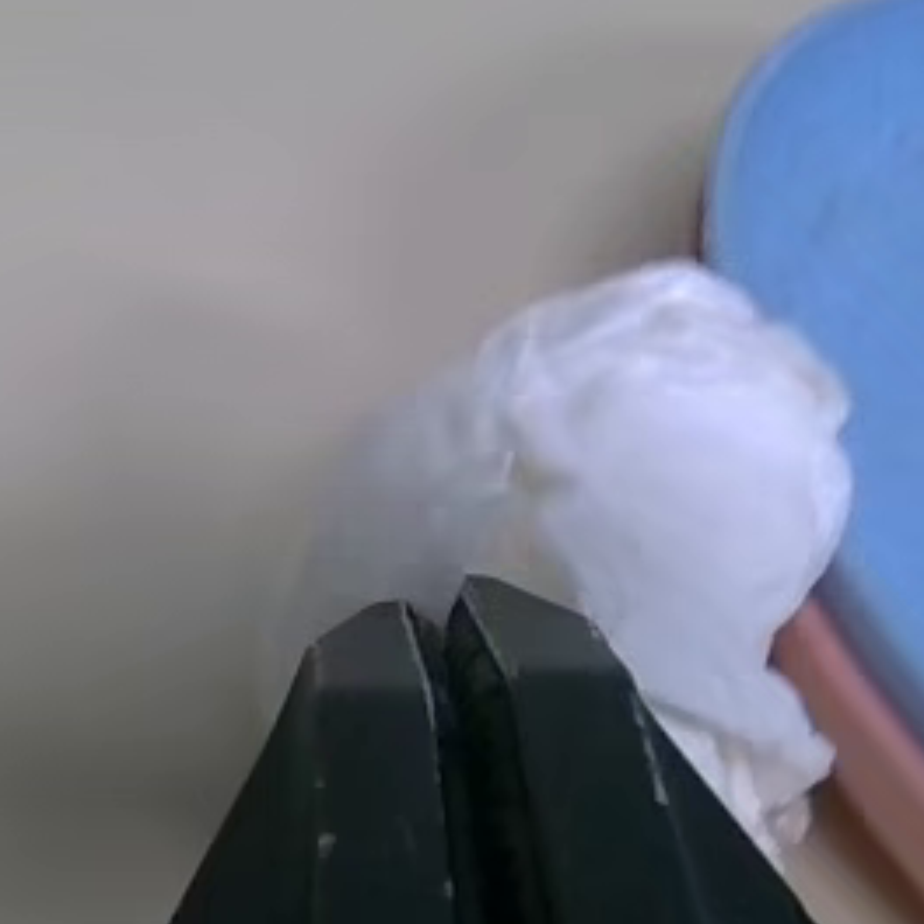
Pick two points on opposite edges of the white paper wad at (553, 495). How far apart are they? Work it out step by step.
Actual span ≈ 3.8 cm
Endpoints: (370, 429), (811, 590)
Apparent span = √((811 - 370)² + (590 - 429)²) = 469 px
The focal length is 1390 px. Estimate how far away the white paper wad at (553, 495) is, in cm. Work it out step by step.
Depth = focal length · actual span / apparent span = 1390 · 3.8 / 469 = 11.3 cm
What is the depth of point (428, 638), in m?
0.10
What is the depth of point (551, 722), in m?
0.07
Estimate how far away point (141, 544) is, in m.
0.15
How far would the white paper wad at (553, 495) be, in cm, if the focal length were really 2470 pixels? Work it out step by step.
Depth = focal length · actual span / apparent span = 2470 · 3.8 / 469 = 20.0 cm
